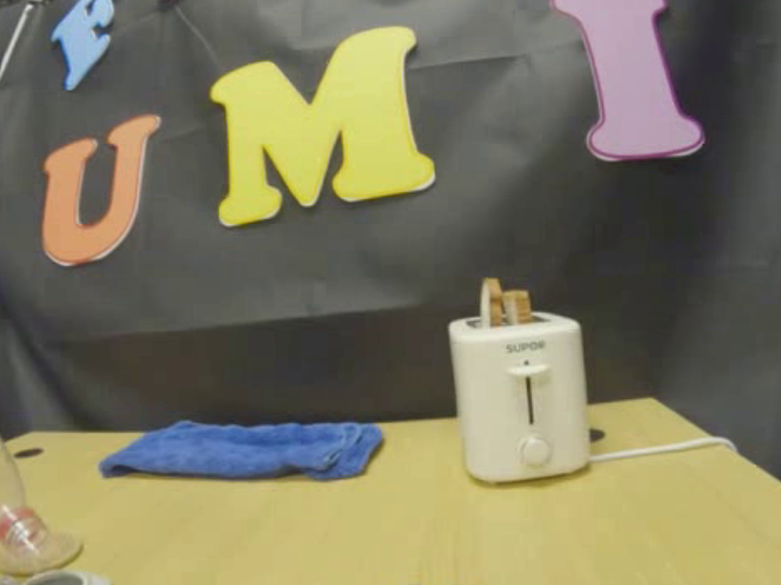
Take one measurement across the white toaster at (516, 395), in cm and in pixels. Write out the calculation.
Physical size ≈ 12.3 cm
Edges: (457, 402), (583, 389)
Apparent size = sqrt((583 - 457)^2 + (402 - 389)^2) = 127 px
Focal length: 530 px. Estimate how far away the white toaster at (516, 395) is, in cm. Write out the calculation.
Distance from the camera = focal length * physical size / apparent size = 530 * 12.3 / 127 = 51.3 cm
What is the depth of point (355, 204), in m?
0.75
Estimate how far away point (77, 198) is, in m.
0.85
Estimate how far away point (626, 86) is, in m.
0.59
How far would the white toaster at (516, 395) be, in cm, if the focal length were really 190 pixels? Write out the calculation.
Distance from the camera = focal length * physical size / apparent size = 190 * 12.3 / 127 = 18.4 cm
